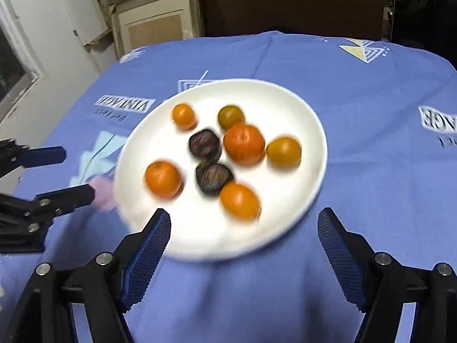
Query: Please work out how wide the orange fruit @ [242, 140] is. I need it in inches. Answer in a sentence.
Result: The estimated width of the orange fruit @ [242, 140] is 1.7 in.
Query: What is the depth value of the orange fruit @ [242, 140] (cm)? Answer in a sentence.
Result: In camera coordinates, the orange fruit @ [242, 140] has a depth of 24.9 cm.
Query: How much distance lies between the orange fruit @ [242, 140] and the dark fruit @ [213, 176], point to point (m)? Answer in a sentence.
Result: Measured point to point, the orange fruit @ [242, 140] and the dark fruit @ [213, 176] are 0.049 m apart.
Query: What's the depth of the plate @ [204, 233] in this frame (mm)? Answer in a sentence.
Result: The plate @ [204, 233] sits 226 mm from the camera.
